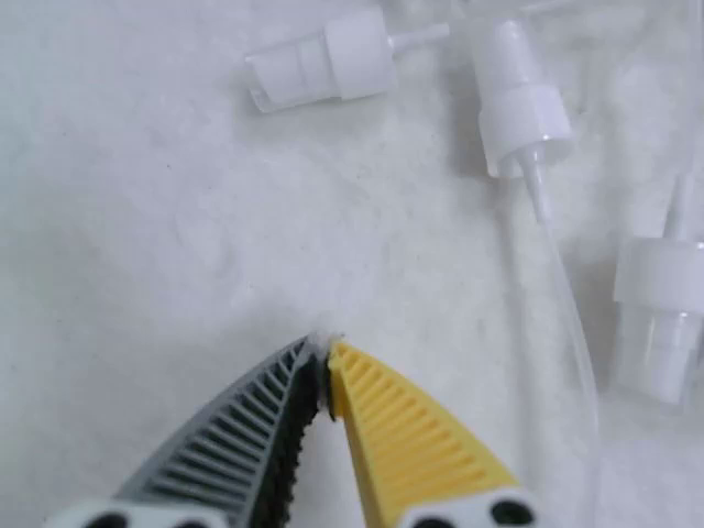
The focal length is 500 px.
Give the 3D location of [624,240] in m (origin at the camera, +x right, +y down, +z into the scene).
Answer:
(0.074, -0.006, 0.137)

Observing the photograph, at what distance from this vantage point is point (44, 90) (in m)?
0.17

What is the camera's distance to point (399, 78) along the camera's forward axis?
15.1 centimetres

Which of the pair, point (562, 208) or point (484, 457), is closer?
point (484, 457)

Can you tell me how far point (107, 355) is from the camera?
0.15 meters

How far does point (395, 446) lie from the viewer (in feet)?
0.30

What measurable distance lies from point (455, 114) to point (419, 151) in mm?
15

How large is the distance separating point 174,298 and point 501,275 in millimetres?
97

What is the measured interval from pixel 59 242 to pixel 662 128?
184 mm

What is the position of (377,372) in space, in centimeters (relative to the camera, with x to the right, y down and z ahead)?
(0.5, 2.5, 11.3)

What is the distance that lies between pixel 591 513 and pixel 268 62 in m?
0.16

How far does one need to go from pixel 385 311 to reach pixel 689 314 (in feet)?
0.26

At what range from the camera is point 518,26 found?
145 millimetres

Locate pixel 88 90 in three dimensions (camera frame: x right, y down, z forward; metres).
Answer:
(-0.089, -0.058, 0.166)

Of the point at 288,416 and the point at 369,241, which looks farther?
the point at 369,241

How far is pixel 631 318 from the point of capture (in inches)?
5.25

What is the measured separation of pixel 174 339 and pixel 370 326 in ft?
0.20

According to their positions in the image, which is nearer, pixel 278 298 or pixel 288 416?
pixel 288 416

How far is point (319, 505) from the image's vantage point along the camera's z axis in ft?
0.45

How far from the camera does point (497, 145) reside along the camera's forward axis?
140mm

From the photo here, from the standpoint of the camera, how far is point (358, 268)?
14.5cm
